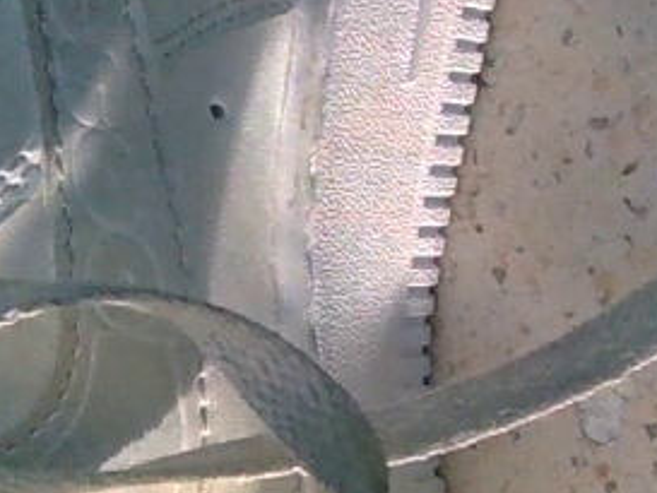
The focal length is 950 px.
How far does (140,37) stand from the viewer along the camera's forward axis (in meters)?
0.100

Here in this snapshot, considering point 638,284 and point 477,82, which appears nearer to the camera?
point 638,284

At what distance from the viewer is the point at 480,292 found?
146 millimetres

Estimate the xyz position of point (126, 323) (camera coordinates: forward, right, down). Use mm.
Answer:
(104, -22, 8)

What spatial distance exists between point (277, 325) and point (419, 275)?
0.031 m

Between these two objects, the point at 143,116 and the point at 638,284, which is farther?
the point at 638,284

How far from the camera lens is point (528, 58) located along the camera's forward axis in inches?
5.48

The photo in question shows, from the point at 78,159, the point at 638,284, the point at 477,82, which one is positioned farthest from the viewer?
the point at 477,82

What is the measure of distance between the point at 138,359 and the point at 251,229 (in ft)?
0.072

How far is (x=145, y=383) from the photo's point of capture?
0.108 m

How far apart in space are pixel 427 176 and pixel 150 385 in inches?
2.23

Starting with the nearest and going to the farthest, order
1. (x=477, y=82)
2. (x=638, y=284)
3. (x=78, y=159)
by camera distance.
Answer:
(x=78, y=159), (x=638, y=284), (x=477, y=82)

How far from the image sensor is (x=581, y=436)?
0.132m

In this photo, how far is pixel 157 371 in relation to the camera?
10.8cm

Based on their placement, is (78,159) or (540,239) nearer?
(78,159)

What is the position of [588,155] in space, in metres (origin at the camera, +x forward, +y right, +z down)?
(0.131, 0.037, -0.013)

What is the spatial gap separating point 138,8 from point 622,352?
0.074 meters

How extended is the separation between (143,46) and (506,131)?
6.3cm

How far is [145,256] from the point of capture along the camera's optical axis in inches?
4.12

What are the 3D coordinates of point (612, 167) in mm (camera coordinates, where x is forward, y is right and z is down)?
(128, 39, -11)

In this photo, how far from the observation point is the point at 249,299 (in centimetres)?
12.0

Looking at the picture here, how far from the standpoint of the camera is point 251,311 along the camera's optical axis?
12.1cm
